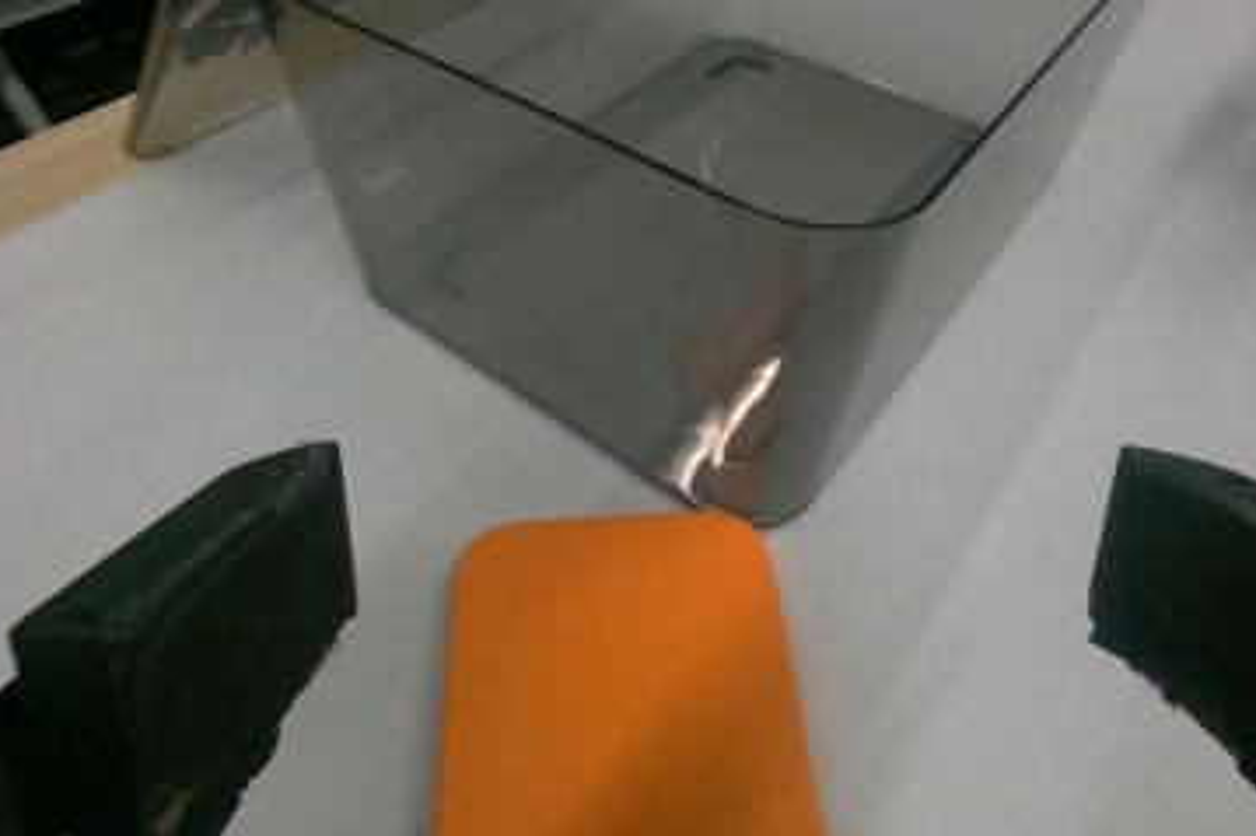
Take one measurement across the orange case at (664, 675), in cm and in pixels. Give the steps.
True size ≈ 7.5 cm
Edge pixels: (446, 675), (792, 675)
Size in the image = 792 − 446 = 346 px
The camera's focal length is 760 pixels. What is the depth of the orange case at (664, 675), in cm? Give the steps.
Depth = focal length × true size ÷ size in the image = 760 × 7.5 ÷ 346 = 16.5 cm
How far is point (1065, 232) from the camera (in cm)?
27.6
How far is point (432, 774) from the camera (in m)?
0.162
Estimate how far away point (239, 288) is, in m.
0.248
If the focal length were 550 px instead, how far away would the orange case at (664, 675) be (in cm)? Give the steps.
Depth = focal length × true size ÷ size in the image = 550 × 7.5 ÷ 346 = 11.9 cm
